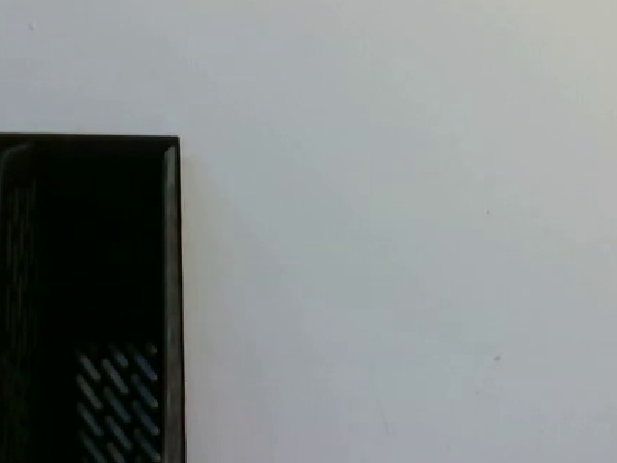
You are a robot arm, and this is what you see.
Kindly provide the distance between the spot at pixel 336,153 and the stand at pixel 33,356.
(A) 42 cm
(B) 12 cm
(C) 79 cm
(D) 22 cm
D
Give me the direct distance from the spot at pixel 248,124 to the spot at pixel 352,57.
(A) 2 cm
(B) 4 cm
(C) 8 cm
C
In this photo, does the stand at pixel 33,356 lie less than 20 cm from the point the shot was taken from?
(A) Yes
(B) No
B
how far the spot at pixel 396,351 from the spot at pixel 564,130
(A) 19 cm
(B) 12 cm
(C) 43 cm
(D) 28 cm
A
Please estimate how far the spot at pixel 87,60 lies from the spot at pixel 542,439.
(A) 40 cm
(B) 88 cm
A
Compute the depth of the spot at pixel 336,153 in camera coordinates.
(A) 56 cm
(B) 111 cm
A
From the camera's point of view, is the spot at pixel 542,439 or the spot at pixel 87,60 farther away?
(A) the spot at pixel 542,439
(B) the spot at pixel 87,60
A
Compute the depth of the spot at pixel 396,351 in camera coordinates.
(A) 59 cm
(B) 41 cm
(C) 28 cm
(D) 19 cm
A
